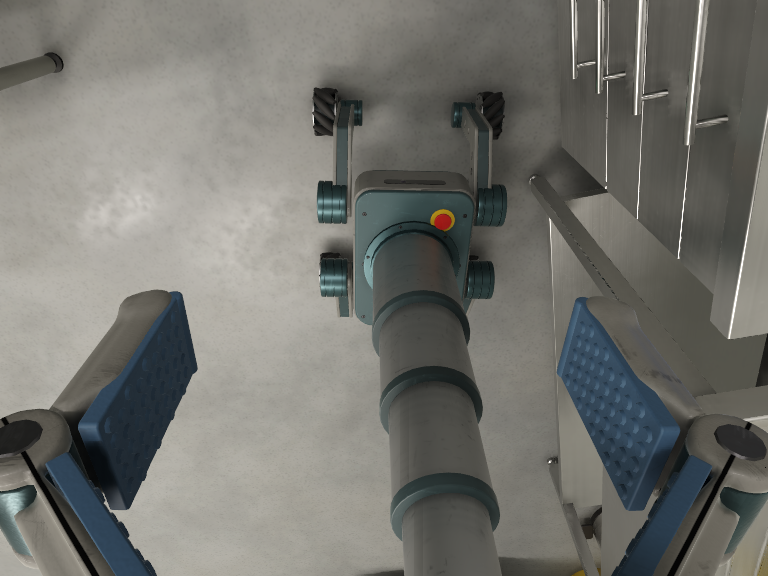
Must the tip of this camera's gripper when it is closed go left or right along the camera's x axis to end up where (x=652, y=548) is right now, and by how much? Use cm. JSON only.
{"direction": "right", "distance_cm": 3.9}

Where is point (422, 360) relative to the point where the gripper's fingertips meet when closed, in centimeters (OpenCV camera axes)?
(5.3, 8.7, 57.5)

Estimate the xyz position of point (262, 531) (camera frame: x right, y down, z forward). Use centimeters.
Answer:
(-51.0, 102.1, 219.7)

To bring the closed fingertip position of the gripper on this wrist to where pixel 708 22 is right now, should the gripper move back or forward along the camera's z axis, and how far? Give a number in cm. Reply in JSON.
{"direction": "forward", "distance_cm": 43.5}

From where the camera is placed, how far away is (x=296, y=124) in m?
1.315

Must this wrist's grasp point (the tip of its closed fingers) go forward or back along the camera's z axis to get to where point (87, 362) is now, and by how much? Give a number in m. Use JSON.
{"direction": "back", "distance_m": 0.031}

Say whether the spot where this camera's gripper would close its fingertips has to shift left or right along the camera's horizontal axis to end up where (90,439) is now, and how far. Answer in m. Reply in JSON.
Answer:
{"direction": "left", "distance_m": 0.051}

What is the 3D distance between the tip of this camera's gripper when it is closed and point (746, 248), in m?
0.545

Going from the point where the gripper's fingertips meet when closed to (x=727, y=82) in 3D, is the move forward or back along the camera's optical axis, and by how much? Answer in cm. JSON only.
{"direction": "forward", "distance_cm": 42.2}

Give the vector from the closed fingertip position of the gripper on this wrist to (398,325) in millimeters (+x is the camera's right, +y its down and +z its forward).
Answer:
(23, 46, 664)

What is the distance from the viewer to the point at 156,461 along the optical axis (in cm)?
195.9

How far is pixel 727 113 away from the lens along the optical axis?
568 millimetres

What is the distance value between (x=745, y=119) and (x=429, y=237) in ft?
1.925

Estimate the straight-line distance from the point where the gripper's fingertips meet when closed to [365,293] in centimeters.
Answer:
97.6

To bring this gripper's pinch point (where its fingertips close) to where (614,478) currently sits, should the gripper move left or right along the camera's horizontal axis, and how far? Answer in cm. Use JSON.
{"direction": "right", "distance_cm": 5.0}

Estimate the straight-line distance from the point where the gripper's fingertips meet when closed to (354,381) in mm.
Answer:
1663

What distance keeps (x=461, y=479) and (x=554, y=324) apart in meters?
0.938

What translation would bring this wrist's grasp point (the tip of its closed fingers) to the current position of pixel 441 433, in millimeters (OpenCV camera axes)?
(68, 159, 477)

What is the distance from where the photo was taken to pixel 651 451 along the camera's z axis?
97 mm

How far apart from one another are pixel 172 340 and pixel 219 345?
5.366 ft
